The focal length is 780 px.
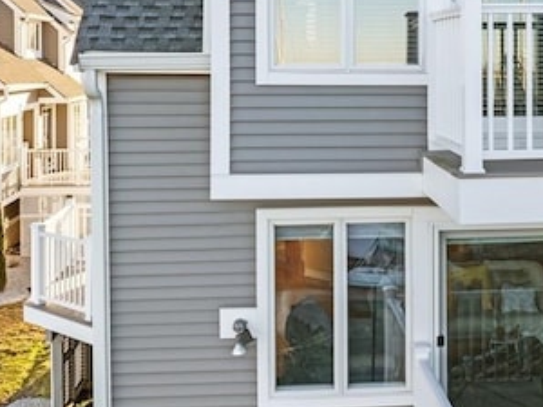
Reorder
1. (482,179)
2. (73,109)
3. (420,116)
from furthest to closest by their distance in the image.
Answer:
(73,109) > (420,116) > (482,179)

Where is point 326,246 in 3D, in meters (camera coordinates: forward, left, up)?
(5.93, -0.42, -0.32)

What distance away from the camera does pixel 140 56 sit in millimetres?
5643

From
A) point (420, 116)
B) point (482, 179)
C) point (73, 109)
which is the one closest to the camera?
point (482, 179)

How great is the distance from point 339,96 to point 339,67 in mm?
210

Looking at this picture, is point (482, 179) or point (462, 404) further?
point (462, 404)

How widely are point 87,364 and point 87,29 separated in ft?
18.9

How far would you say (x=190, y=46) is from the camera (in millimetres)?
5772

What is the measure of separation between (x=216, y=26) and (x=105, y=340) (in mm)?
2457

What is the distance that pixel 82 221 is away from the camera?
33.7 feet

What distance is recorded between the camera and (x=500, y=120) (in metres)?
5.51

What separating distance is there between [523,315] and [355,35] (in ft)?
8.33

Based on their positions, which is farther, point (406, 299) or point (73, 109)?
point (73, 109)

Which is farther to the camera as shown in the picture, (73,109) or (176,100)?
(73,109)

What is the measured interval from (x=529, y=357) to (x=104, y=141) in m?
3.64

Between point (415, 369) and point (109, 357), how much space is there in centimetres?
228

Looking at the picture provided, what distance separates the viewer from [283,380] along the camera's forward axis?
610cm

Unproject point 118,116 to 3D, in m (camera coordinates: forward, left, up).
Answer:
(5.85, 1.13, 0.65)

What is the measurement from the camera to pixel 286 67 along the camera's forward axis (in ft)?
18.2

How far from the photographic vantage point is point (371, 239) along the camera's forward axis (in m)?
5.94

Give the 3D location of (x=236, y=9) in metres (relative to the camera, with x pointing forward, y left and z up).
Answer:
(5.49, 0.25, 1.38)

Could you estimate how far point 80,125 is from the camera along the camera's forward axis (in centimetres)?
2639

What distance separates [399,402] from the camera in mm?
6058
